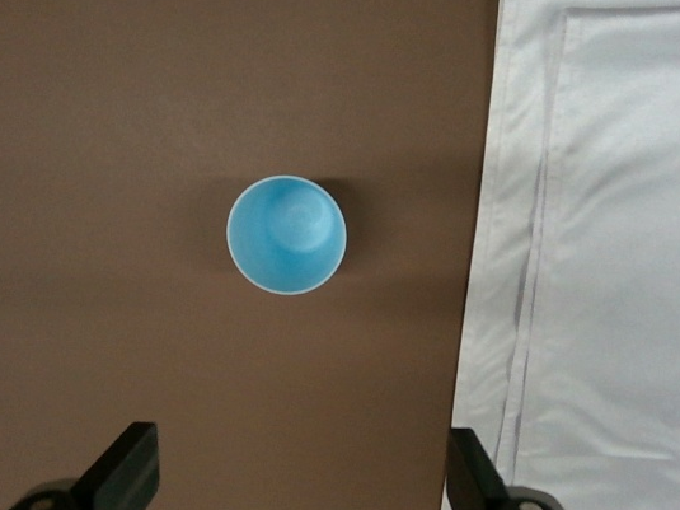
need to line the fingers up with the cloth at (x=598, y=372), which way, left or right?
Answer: right
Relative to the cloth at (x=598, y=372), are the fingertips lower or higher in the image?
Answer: lower
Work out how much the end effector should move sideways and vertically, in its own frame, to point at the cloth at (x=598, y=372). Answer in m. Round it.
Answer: right by 0.23 m and down by 0.05 m
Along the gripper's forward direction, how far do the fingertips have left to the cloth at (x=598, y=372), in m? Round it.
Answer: approx. 0.24 m
